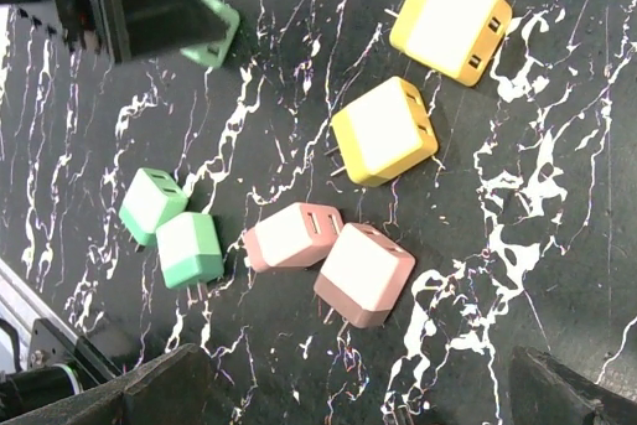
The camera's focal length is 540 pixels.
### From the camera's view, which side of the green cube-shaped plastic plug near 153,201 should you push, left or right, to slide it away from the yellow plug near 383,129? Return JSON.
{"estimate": "right"}

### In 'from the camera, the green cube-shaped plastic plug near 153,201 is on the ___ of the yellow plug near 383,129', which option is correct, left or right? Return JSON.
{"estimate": "left"}

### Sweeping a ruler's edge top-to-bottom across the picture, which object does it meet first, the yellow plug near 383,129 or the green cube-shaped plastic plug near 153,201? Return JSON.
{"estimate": "the yellow plug"}

